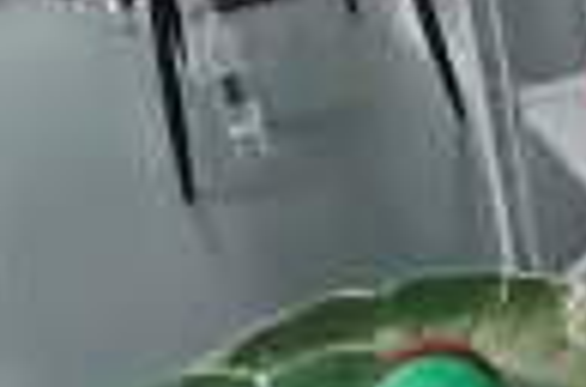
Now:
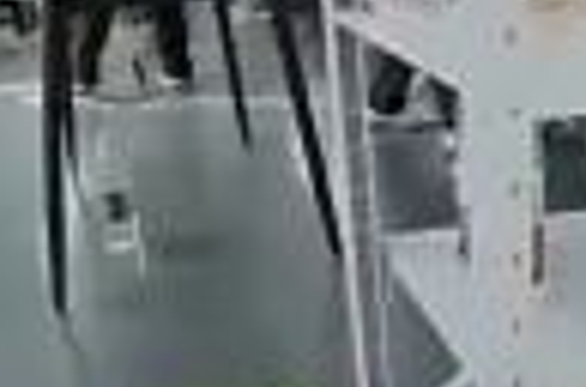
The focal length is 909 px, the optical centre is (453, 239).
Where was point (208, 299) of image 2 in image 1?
[336, 174]
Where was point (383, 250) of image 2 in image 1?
[516, 106]
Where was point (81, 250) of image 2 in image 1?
[203, 139]
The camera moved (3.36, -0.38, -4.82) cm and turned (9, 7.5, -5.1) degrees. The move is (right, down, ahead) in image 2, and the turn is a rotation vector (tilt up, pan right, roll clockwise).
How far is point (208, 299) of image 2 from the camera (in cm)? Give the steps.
In image 1: (336, 174)
Lens distortion: small
Corrected for the turn = (336, 174) rotated by (-9, -7.5, 5.1) degrees = (212, 301)
Disparity in x = 212 - 208 = 4 px, too small to triangulate
Estimated depth ~ 214.6 cm
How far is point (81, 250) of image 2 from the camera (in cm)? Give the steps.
In image 1: (203, 139)
Lens distortion: too large to triangulate
Estimated depth ~ 242.5 cm
